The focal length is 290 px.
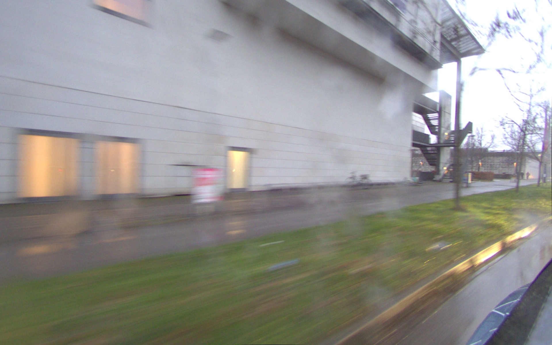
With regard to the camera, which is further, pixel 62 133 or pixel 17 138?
pixel 62 133

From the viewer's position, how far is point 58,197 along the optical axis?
917cm

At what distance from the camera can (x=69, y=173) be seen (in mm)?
9348

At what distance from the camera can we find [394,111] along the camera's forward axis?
24926 millimetres

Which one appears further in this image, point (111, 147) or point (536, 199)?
point (536, 199)

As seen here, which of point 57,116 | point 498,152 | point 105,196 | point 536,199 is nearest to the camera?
point 57,116

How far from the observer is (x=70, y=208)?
8150 mm

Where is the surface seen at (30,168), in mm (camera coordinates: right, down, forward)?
(-7384, -16, 8698)

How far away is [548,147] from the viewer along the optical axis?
2990 cm

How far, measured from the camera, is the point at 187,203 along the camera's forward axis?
9397 mm

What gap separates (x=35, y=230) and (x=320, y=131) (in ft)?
49.6

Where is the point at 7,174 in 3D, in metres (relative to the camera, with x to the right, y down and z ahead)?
(-7.73, 0.16, 8.35)

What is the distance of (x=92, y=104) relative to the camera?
9730 mm

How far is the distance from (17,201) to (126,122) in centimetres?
393

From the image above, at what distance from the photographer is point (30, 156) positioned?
28.5 ft

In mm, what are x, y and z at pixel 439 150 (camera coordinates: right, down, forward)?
(19956, -2149, 34043)

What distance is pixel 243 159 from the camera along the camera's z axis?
14081 millimetres

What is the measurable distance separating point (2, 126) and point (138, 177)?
4.02 meters

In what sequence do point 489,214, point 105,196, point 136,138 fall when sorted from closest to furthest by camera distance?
point 489,214
point 105,196
point 136,138

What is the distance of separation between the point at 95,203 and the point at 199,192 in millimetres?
4148

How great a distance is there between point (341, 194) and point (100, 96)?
10.8 metres

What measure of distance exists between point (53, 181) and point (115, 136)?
232 cm

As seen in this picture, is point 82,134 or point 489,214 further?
point 82,134
